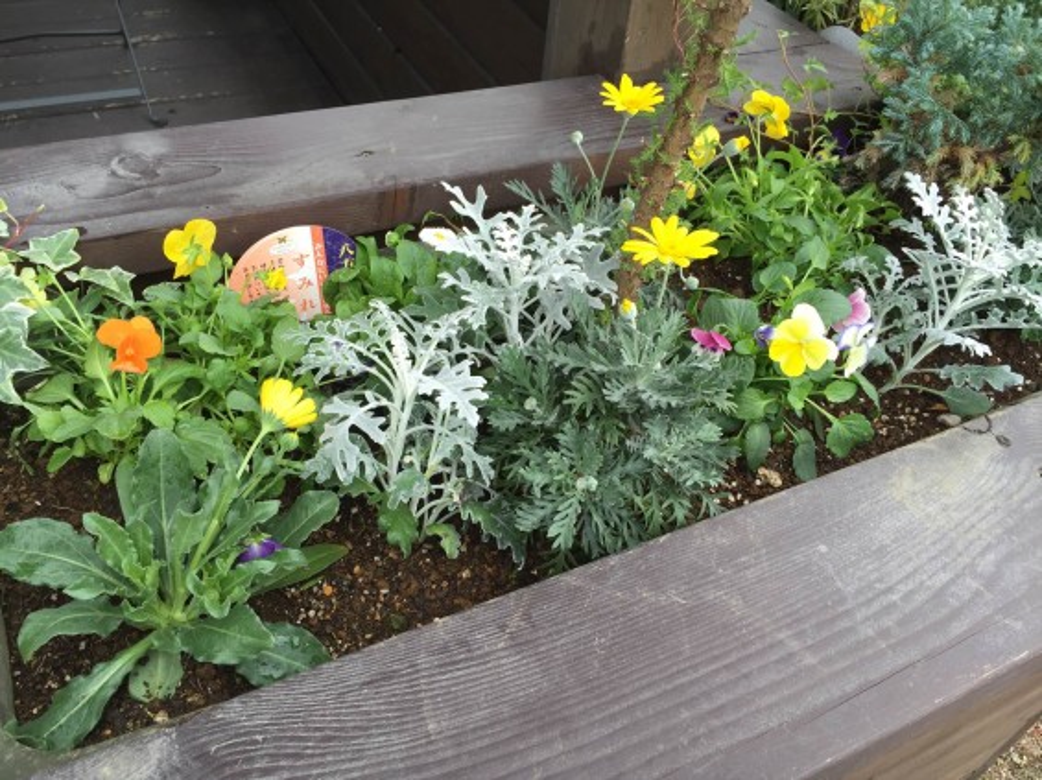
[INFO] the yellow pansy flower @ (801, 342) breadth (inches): 2
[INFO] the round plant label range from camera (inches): 49
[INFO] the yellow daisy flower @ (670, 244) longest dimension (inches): 3
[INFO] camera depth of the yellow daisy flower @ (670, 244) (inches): 43
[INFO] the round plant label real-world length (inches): 4
